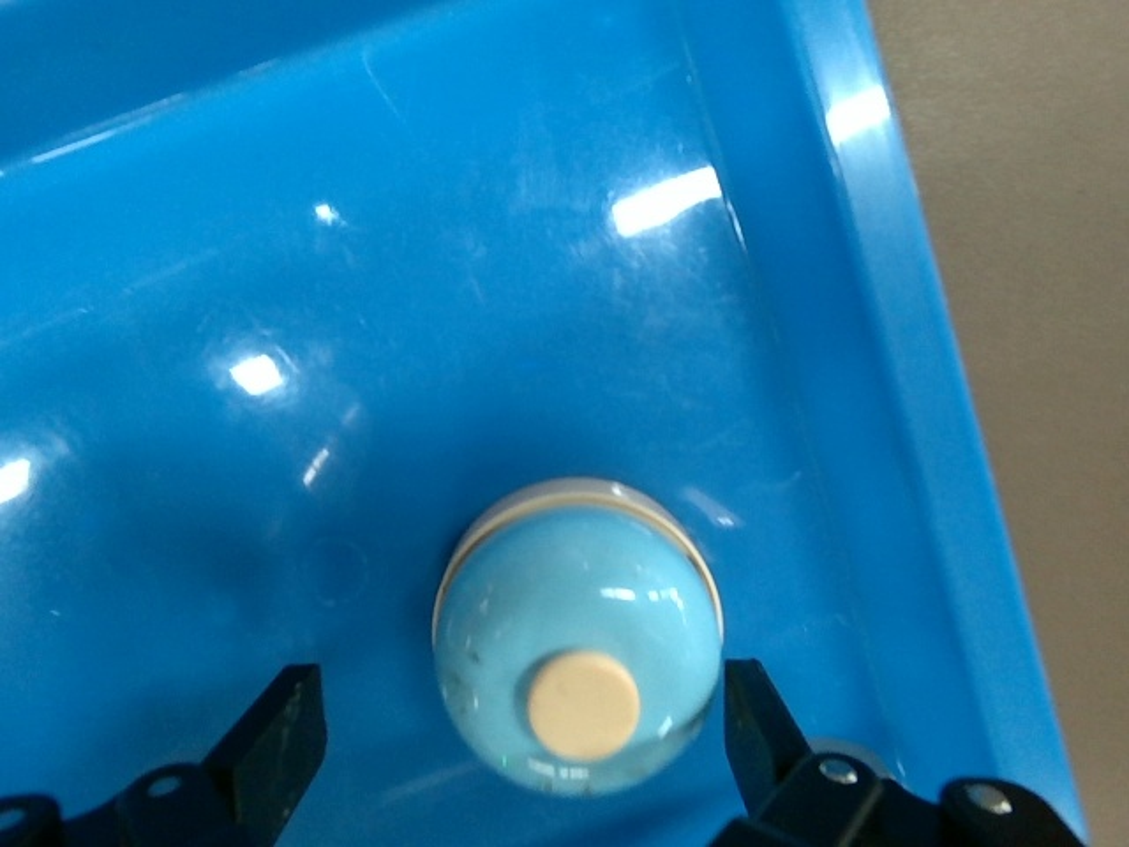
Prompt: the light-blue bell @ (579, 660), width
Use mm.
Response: Something like 58 millimeters.

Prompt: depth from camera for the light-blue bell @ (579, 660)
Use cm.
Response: It's 12.5 centimeters away.

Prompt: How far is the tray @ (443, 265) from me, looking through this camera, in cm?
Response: About 15.1 centimeters.

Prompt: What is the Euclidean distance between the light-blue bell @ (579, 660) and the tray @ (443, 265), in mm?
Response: The distance is about 88 millimeters.

